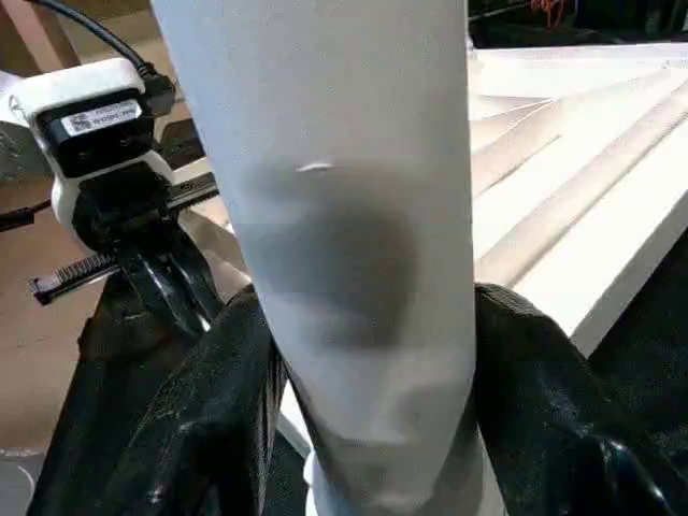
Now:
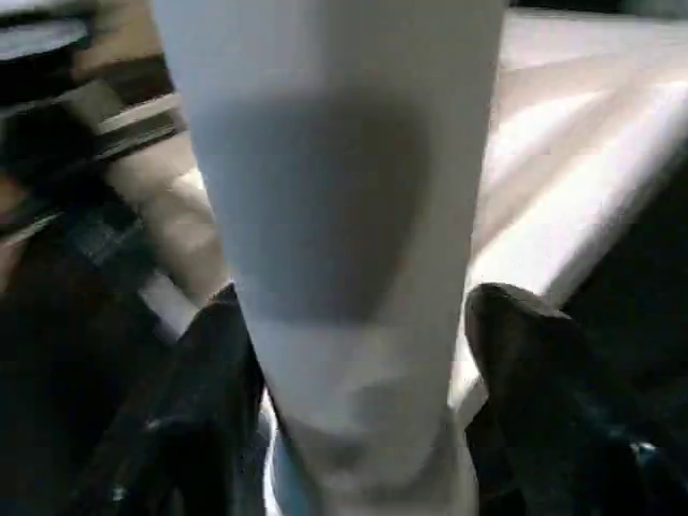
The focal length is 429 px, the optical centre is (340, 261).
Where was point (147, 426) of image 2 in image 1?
on the gripper
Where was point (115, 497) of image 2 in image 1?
on the gripper
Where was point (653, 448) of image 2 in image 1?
on the gripper
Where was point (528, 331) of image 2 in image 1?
on the gripper
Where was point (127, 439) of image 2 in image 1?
on the gripper
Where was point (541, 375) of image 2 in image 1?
on the gripper
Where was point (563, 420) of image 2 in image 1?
on the gripper
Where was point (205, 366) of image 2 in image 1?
on the gripper
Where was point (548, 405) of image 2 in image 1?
on the gripper
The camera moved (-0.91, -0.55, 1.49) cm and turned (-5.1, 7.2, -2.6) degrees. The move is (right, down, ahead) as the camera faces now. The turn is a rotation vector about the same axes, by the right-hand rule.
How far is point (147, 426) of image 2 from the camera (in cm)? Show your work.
Match in image 1: it moves with the camera, so can't triangulate
Depth ~ 5.7 cm
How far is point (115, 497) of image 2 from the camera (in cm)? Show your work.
Match in image 1: it moves with the camera, so can't triangulate
Depth ~ 4.9 cm
